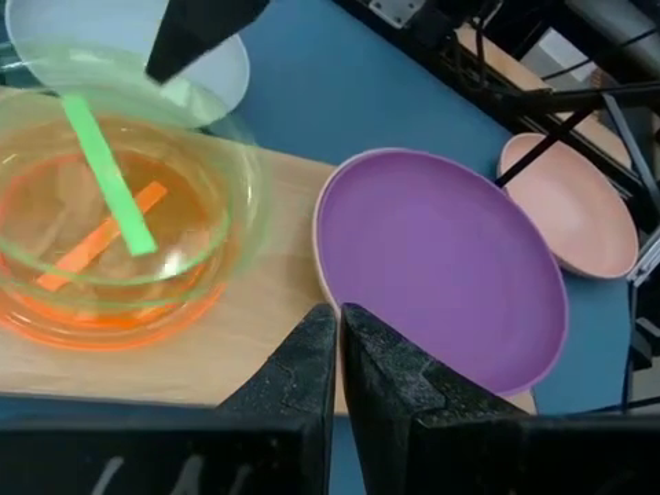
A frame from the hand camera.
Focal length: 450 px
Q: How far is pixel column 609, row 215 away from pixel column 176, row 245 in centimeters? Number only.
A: 54.4
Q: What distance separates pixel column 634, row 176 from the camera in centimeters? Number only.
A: 65.9
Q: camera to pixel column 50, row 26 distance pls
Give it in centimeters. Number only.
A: 35.9
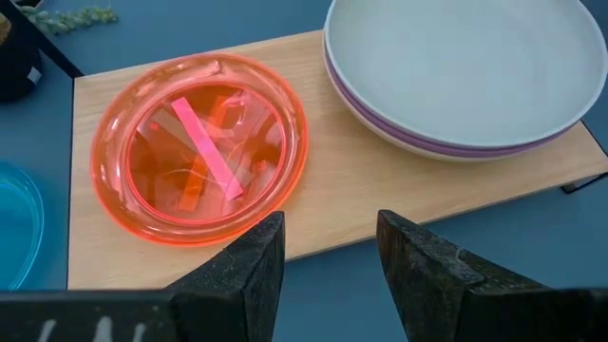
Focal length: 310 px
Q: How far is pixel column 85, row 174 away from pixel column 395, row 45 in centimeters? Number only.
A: 26.7
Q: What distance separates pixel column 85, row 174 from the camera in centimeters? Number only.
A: 23.4
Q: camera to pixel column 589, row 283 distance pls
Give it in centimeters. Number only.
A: 26.2
